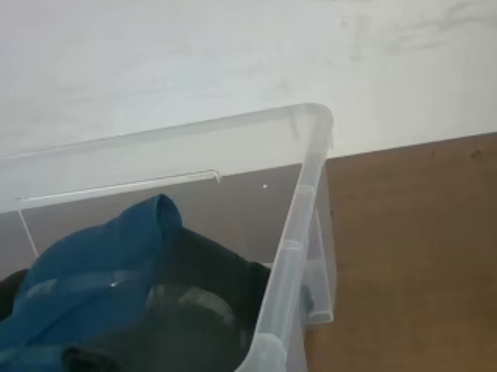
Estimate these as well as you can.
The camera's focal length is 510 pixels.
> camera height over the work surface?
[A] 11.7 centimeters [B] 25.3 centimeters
[B] 25.3 centimeters
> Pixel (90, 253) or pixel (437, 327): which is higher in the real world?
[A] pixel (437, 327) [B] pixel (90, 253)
[B] pixel (90, 253)
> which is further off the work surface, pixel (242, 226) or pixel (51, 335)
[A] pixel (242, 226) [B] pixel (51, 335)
[B] pixel (51, 335)
